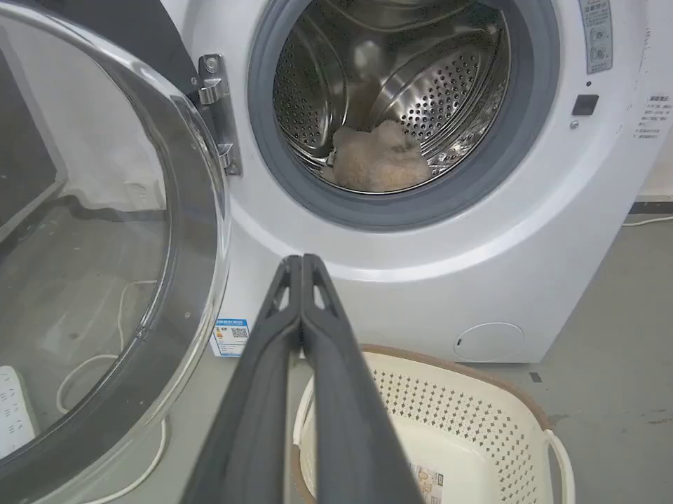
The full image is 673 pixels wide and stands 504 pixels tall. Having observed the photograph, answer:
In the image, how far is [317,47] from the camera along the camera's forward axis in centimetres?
66.9

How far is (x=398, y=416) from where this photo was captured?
1.926 ft

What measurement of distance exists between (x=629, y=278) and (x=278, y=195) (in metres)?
0.905

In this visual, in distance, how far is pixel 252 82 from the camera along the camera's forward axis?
0.371m

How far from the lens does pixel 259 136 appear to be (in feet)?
1.336

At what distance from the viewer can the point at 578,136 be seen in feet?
1.348

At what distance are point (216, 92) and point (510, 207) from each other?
1.299ft

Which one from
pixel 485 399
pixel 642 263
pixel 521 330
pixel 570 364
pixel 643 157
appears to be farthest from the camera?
pixel 642 263

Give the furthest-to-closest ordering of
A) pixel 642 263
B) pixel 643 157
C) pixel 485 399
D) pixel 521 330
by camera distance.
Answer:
pixel 642 263
pixel 521 330
pixel 485 399
pixel 643 157

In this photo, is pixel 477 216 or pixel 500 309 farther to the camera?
pixel 500 309

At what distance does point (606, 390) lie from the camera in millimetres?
647

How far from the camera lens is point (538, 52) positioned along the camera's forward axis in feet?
1.164

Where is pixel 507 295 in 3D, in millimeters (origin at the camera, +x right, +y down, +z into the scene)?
(260, 67, 545)

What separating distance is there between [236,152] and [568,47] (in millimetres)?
380

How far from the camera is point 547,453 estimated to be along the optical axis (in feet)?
1.383

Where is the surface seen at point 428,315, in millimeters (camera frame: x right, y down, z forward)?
(149, 104, 577)

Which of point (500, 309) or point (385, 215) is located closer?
point (385, 215)

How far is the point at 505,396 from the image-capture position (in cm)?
48.8

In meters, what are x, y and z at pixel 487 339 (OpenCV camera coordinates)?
(0.258, 0.152, 0.613)

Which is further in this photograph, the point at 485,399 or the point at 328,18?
the point at 328,18

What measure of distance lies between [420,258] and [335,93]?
0.432m

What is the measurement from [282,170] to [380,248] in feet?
0.600

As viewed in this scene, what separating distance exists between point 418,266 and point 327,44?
0.481m
